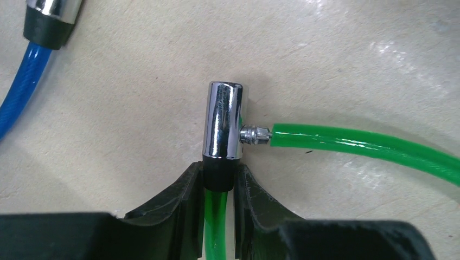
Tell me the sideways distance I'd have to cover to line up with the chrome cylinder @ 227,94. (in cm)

0.5 centimetres to the right.

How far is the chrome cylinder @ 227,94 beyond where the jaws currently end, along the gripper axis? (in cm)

About 1.1 centimetres.

